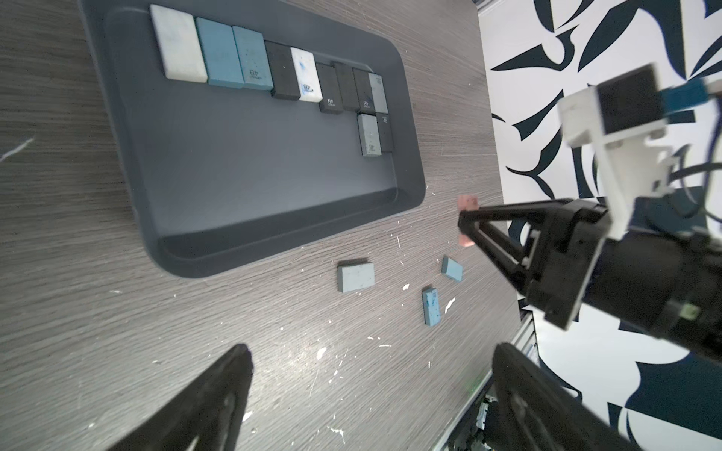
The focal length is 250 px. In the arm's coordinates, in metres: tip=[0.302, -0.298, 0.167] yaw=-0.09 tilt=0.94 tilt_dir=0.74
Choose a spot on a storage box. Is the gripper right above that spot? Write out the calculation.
Storage box: at (253, 175)
Where the gripper would land: (241, 309)
Error right in the image ≈ 0.000 m
Error up in the image ≈ 0.104 m
Image right, in the arm's axes = (cos(yaw), sin(yaw)) = (cos(-0.09), sin(-0.09)) = (0.996, -0.090)
Image up, in the arm's axes = (-sin(yaw), cos(yaw)) = (0.090, 0.996)
Move = error right × image right + error up × image up = 0.000 × (0.996, -0.090) + 0.104 × (0.090, 0.996) = (0.009, 0.104) m
New position = tip + move = (0.302, -0.298) + (0.009, 0.104) = (0.311, -0.194) m
Distance to move = √(0.009² + 0.104²) = 0.104 m
Lined up (within 0.02 m)? 0.104 ≥ 0.02, so no
